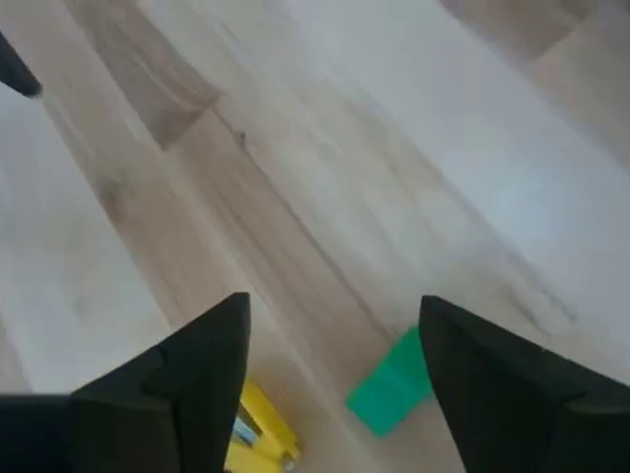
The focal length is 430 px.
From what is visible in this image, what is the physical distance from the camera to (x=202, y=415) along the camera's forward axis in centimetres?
7.1

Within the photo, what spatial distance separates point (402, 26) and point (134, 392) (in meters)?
0.17

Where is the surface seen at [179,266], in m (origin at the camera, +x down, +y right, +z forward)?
(0.014, -0.062, 0.194)

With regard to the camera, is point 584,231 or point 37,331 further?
point 37,331

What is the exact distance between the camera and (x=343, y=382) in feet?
0.54

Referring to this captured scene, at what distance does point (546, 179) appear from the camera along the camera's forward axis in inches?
6.00

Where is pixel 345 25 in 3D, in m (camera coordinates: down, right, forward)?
(-0.089, 0.013, 0.182)

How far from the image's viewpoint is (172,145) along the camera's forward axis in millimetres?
203

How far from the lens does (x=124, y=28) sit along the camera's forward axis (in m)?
0.22

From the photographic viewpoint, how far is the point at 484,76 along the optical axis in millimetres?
163

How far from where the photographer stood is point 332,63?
182 millimetres

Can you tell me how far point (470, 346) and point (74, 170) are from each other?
0.22 meters

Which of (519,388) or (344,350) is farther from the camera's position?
(344,350)

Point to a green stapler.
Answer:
[391,385]

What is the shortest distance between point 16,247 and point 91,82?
0.325 feet

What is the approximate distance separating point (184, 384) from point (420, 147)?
13.2 centimetres

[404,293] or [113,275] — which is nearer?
[404,293]

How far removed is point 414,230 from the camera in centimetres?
16.4
